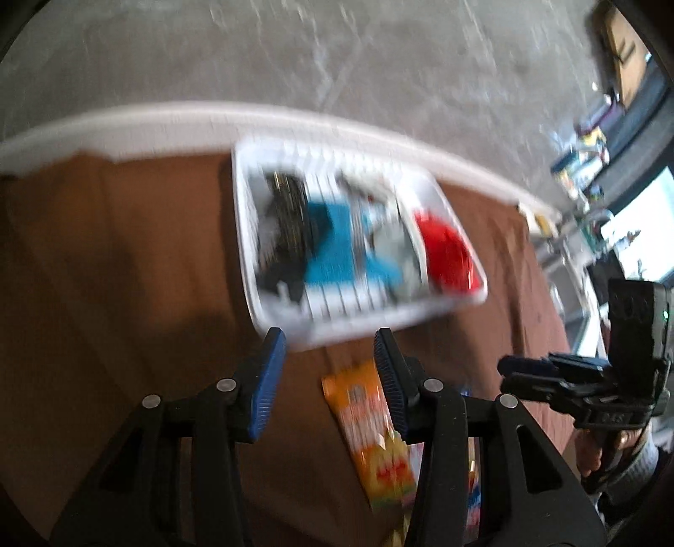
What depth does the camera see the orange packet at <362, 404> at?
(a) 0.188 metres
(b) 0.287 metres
(a)

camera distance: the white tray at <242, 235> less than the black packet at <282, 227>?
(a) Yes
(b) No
(a)

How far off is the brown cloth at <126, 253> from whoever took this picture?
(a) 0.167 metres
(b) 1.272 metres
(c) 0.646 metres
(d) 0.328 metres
(a)

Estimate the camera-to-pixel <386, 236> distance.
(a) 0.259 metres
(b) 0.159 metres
(a)

